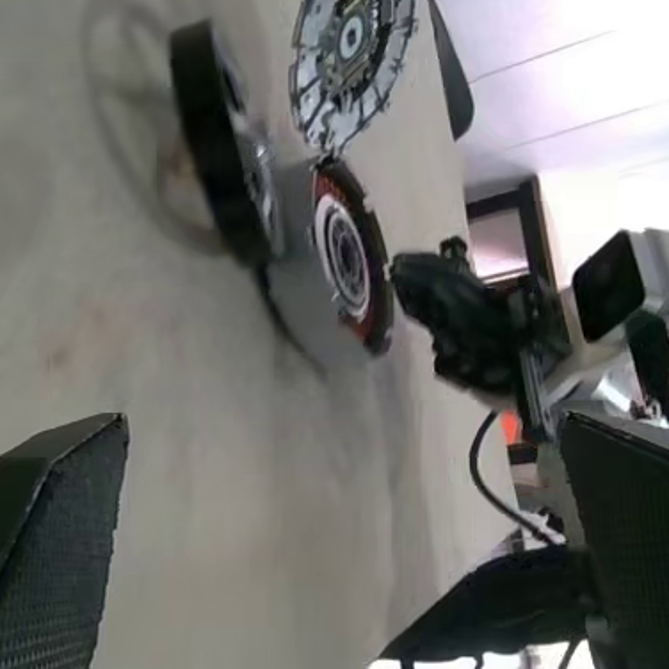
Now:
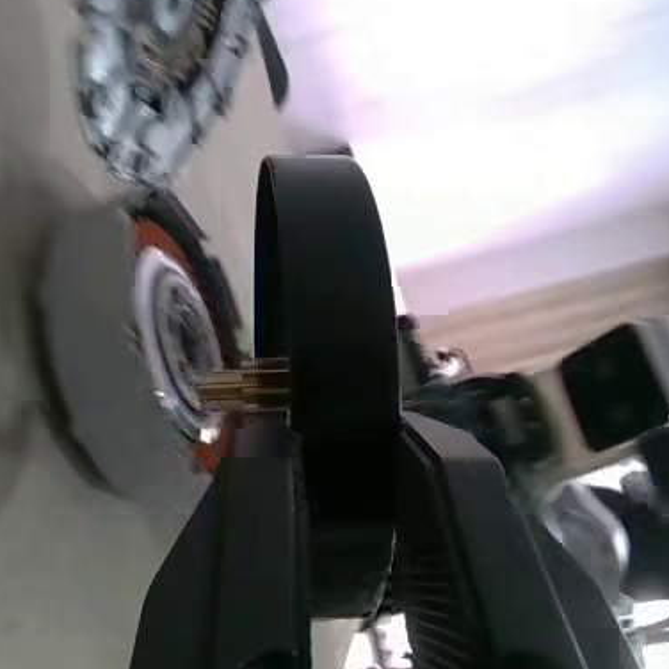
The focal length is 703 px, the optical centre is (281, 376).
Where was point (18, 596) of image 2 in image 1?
[234, 367]
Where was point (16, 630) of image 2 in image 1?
[232, 382]
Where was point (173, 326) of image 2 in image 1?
[337, 244]
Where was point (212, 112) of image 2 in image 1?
[375, 109]
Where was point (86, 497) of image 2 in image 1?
[274, 337]
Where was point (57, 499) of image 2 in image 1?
[259, 329]
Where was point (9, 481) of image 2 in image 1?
[235, 307]
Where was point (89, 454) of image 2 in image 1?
[279, 311]
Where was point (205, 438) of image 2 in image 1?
[352, 317]
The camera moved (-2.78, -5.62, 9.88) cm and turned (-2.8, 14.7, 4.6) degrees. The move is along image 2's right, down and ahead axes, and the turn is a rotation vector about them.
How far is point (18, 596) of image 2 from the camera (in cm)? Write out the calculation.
Same point in image 1: (234, 367)
Lens distortion: small
Without the rotation = (234, 367) rotated by (2.8, -14.7, -4.6) degrees = (43, 343)
Parallax in y = 343 - 596 = -253 px
Pixels from centre = 343 - 376 = -33 px
Depth = (focal length * move down - pixels from centre * move ahead) / parallax = (703 * (-5.62) - (-33) * 9.88) / (-253) = (-3950.86 - (-326.04)) / (-253) = -3624.82 / (-253) = 14.3 cm
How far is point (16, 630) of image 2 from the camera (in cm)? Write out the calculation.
Same point in image 1: (232, 382)
Lens distortion: small
Without the rotation = (232, 382) rotated by (2.8, -14.7, -4.6) degrees = (43, 359)
Parallax in y = 359 - 630 = -271 px
Pixels from centre = 359 - 376 = -17 px
Depth = (focal length * move down - pixels from centre * move ahead) / parallax = (703 * (-5.62) - (-17) * 9.88) / (-271) = (-3950.86 - (-167.96)) / (-271) = -3782.9 / (-271) = 14.0 cm
